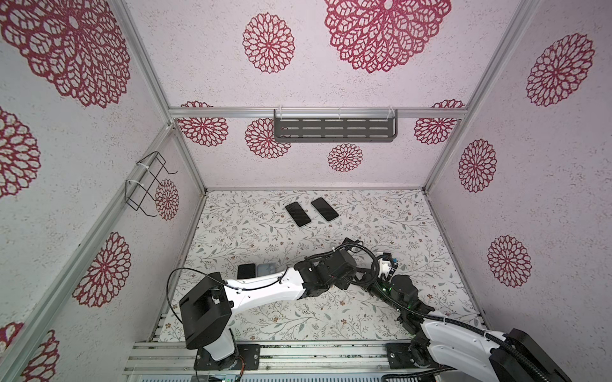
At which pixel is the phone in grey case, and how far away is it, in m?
(300, 217), 1.119 m
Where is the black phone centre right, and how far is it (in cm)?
(324, 208), 114.6 cm
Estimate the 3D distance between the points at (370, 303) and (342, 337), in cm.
15.8
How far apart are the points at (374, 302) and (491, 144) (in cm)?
71.8
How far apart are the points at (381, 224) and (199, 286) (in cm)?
85.4
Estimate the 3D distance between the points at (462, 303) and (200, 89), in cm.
125.6
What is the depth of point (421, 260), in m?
0.982
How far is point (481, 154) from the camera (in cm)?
91.3
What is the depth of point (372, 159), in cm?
115.7
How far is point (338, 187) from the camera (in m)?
1.276
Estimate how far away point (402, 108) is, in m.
0.947
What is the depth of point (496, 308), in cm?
84.5
